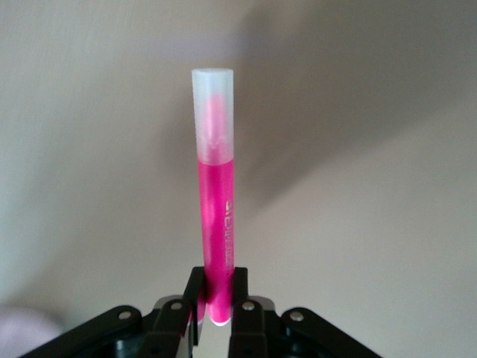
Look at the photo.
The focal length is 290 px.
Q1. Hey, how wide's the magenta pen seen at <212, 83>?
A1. 0.6 inches

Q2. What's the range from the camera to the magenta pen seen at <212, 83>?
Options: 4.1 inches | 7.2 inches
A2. 4.1 inches

